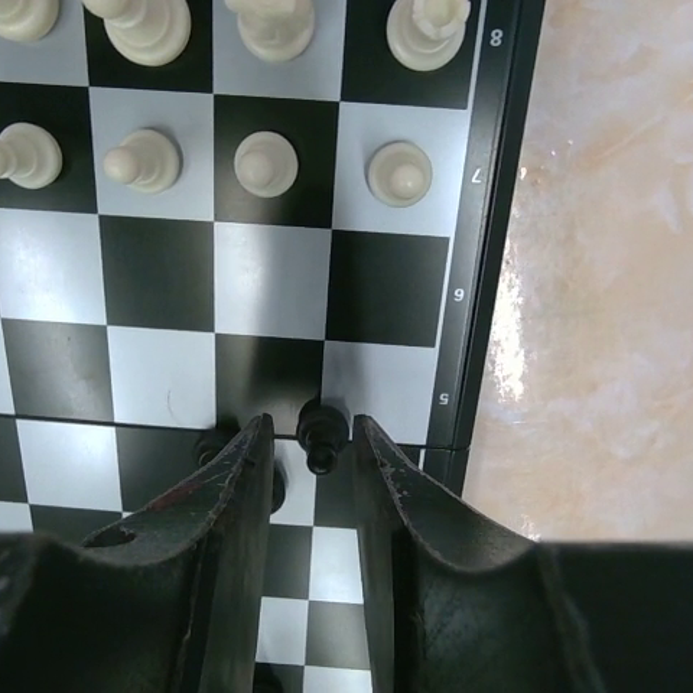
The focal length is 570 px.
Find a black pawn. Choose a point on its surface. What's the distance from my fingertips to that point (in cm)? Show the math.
Where the fingertips would meet: at (313, 428), depth: about 14.9 cm
Black pawn: at (322, 432), depth: about 16.5 cm
Forward = object depth - fingertip depth = 16.5 - 14.9 = 1.6 cm
Right of the fingertips: about 0.2 cm
Down from the fingertips: about 0.3 cm
Total distance = sqrt(forward^2 + right^2 + down^2) = sqrt(1.6^2 + 0.2^2 + 0.3^2) = 1.6 cm
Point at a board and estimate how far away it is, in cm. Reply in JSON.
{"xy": [72, 325], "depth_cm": 16.3}
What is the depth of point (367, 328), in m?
0.160
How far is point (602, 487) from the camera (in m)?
0.194
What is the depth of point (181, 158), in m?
0.145
